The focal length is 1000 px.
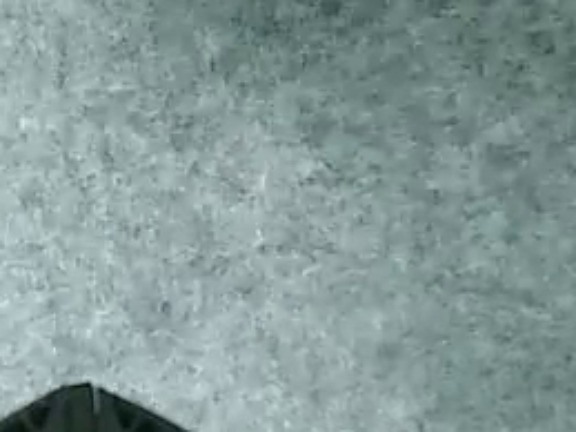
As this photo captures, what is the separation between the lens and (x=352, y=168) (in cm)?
19.7

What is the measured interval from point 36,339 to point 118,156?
0.041 metres

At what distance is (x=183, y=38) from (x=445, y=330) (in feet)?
0.255

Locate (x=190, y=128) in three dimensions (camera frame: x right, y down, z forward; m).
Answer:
(-0.019, -0.017, 0.193)

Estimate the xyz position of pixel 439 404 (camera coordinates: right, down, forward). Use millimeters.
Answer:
(30, 38, 209)

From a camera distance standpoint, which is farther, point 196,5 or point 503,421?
point 503,421

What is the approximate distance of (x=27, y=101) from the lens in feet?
0.619

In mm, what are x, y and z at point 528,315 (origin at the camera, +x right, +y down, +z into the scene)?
(47, 20, 207)

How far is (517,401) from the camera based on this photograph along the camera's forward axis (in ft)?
0.689

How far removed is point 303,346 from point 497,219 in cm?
4.5

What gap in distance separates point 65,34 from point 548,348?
0.113 meters

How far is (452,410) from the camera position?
20.9 cm

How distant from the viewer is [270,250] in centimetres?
19.9

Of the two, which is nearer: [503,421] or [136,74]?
[136,74]

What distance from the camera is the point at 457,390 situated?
0.209 m

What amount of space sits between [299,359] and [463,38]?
70 millimetres

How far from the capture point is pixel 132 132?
7.55 inches

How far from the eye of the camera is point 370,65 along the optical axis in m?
0.193

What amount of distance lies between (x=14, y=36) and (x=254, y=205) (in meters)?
0.056

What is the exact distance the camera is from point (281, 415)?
207mm
